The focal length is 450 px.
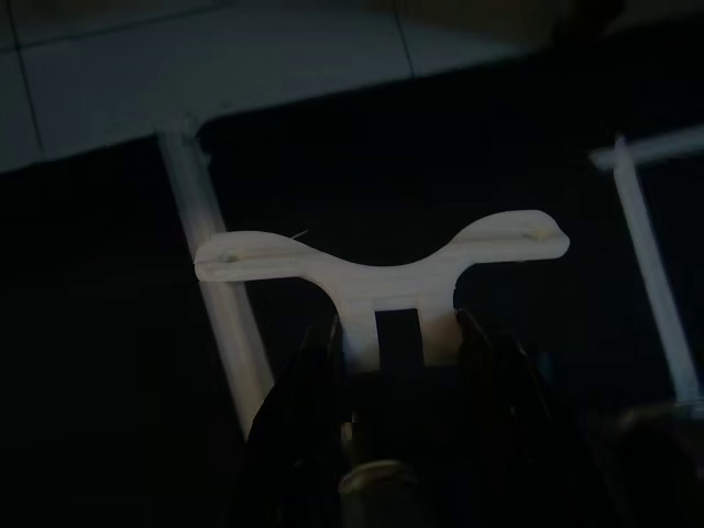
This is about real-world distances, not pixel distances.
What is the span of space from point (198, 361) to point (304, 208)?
25.7 cm

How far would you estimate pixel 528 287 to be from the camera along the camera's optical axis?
2.194ft

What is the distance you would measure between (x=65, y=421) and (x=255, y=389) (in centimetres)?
24.5

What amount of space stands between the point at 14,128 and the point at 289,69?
408 millimetres

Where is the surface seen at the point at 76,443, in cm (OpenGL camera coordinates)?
(-36.3, -23.3, -57.4)

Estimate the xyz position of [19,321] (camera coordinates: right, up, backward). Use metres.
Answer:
(-0.451, -0.078, -0.593)

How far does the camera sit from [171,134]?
0.660m

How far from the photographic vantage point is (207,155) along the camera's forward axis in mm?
656

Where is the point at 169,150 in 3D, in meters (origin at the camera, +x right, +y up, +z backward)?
(-0.275, 0.166, -0.655)

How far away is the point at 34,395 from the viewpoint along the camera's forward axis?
0.579 meters

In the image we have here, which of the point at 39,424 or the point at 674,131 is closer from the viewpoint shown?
the point at 39,424

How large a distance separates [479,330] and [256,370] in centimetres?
55.4

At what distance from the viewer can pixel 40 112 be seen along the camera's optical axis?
0.652 metres

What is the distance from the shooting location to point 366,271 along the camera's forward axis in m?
0.103

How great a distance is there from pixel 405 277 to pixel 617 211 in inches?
28.91

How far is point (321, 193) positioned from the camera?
660 millimetres

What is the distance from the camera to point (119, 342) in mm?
601

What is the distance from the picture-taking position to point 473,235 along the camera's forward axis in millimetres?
112

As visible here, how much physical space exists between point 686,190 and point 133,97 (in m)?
0.886
